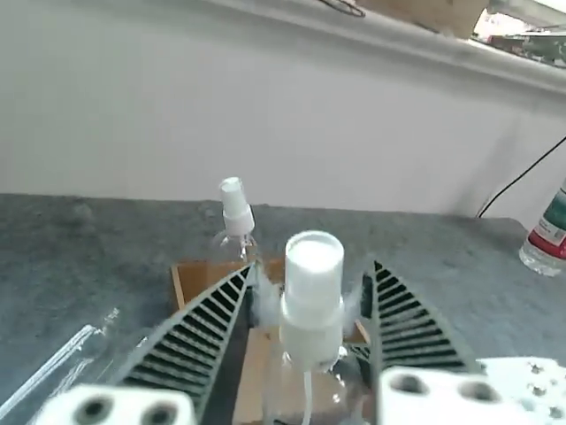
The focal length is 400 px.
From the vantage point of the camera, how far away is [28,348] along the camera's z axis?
0.999 ft

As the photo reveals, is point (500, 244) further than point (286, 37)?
Yes

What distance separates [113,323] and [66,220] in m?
0.158

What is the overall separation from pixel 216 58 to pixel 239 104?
59mm

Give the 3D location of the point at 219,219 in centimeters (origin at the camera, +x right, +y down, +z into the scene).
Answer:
(-8.0, 0.8, 51.2)

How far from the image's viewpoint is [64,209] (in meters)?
0.454

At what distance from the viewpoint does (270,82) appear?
1.552 ft

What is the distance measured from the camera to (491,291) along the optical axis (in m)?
0.522

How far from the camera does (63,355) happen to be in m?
0.307

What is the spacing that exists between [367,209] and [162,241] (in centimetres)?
32.7

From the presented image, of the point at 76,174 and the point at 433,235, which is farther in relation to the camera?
the point at 433,235

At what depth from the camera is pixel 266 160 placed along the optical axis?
0.529 meters

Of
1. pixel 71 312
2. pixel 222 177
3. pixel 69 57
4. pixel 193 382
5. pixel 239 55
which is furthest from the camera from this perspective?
pixel 222 177

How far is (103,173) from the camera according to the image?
1.539 feet

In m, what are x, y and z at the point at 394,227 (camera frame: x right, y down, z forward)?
(0.171, 0.022, 0.606)

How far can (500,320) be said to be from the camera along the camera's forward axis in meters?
0.473

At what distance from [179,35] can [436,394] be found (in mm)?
426
